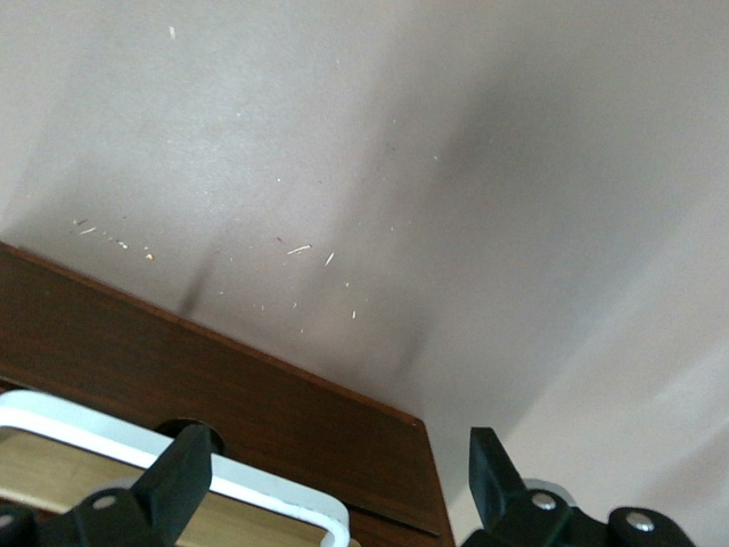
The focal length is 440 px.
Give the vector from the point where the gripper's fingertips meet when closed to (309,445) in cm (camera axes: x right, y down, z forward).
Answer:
(-2.7, 4.2, 11.2)

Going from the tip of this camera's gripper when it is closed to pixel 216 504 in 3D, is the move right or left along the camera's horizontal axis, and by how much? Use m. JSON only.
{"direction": "left", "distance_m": 0.056}

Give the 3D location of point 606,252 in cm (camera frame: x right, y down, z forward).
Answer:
(17.9, -2.0, 33.0)

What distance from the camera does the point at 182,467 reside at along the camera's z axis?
0.130 metres

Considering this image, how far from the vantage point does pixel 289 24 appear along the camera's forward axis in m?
0.260

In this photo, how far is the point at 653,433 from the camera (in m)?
0.401

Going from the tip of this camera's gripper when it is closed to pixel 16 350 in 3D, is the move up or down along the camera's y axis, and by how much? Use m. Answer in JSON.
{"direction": "up", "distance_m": 0.025}

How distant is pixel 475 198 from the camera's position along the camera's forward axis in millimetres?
308

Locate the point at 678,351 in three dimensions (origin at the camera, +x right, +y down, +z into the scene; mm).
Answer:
(261, 61, 368)

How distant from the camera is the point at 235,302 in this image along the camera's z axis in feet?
1.069

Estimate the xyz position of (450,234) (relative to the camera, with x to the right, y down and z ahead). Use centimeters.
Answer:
(5.9, -3.2, 31.7)

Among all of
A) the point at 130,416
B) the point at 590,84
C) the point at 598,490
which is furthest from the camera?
the point at 598,490

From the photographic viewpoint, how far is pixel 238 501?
193 mm

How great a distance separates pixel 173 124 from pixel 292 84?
0.079 metres

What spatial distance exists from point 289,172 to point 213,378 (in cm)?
14.4

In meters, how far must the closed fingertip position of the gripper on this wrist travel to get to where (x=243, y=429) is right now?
0.117

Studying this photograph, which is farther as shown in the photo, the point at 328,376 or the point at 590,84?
the point at 328,376

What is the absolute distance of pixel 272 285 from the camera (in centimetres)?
32.3

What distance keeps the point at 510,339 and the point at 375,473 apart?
0.151m

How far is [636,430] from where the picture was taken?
398 millimetres

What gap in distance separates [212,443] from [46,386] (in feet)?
0.281

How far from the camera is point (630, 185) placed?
311 millimetres

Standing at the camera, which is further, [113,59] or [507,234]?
[507,234]

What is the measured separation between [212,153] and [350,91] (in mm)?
97

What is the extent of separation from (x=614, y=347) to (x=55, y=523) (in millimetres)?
379

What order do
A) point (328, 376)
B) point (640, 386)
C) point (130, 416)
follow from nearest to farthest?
point (130, 416), point (328, 376), point (640, 386)
